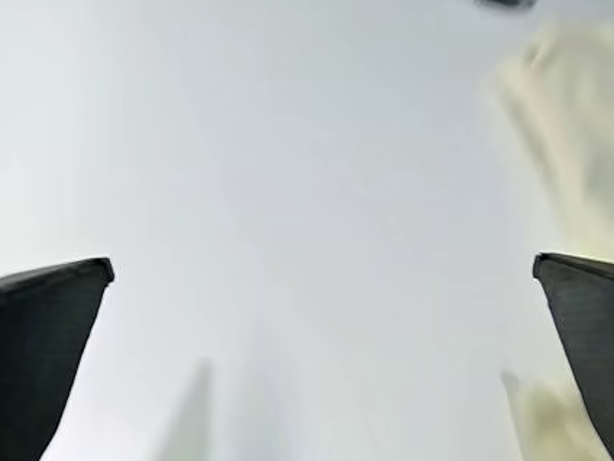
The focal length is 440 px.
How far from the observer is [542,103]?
0.877 ft

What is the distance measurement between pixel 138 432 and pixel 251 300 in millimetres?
59

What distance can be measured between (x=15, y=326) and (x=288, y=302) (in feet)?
0.36

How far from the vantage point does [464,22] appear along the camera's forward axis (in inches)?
12.49

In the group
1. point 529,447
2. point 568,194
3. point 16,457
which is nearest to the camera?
point 16,457

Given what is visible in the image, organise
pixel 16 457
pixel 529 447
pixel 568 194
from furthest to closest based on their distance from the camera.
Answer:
pixel 568 194 → pixel 529 447 → pixel 16 457

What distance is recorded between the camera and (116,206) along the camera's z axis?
206 mm

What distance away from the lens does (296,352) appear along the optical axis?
0.16 meters

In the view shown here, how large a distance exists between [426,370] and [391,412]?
2.2 centimetres

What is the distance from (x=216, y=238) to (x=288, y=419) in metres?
0.08

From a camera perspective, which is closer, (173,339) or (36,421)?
(36,421)

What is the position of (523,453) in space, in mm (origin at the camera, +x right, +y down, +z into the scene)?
(77, 79, 144)

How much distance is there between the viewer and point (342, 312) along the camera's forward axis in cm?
17.6

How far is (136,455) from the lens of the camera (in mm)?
142

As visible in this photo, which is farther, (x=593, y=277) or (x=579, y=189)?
(x=579, y=189)

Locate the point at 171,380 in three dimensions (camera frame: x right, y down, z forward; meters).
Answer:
(-0.048, 0.053, 0.159)

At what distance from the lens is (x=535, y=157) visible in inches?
9.27

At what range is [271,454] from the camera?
0.471 ft

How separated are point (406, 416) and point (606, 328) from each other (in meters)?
0.10

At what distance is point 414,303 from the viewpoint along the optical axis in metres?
0.18

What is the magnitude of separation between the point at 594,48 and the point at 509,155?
150 millimetres

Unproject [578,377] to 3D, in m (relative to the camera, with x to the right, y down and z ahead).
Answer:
(0.052, 0.028, 0.078)
